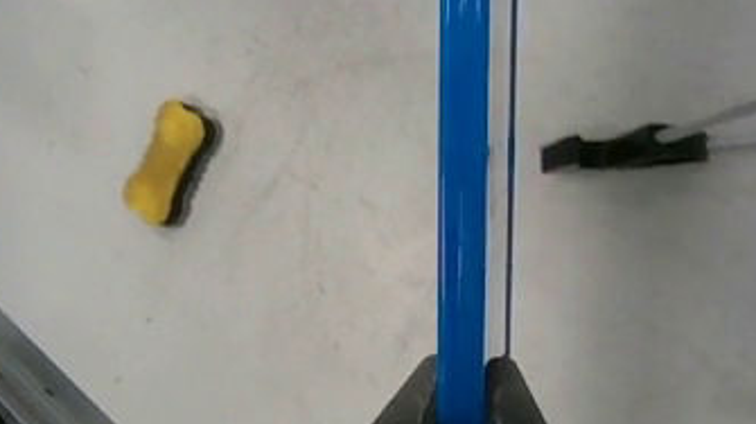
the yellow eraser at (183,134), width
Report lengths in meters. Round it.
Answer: 0.03 meters
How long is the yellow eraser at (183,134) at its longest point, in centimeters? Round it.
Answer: 7 centimeters
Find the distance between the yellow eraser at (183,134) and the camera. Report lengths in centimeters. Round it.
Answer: 51 centimeters
